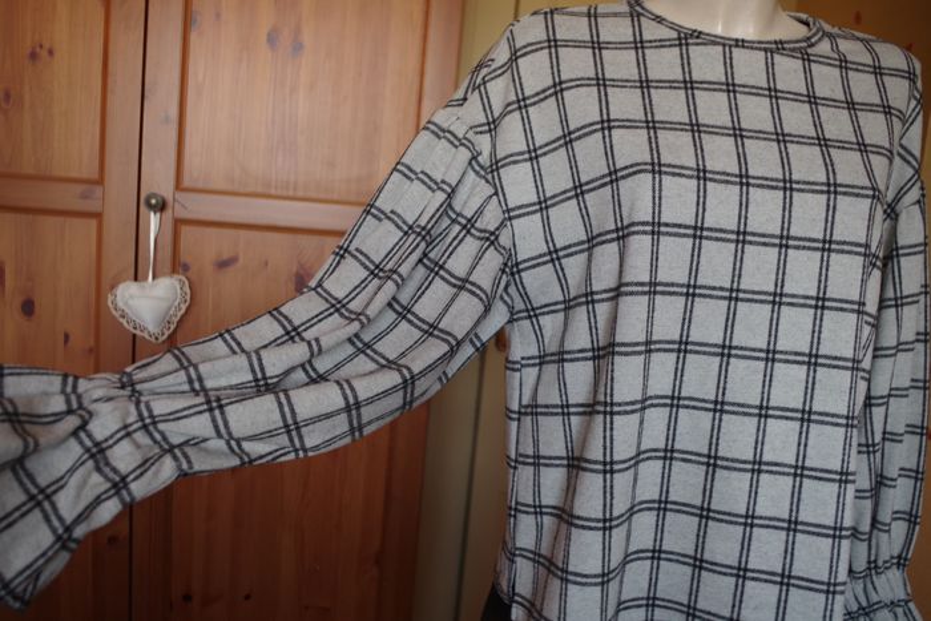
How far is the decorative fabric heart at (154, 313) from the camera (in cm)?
115.0
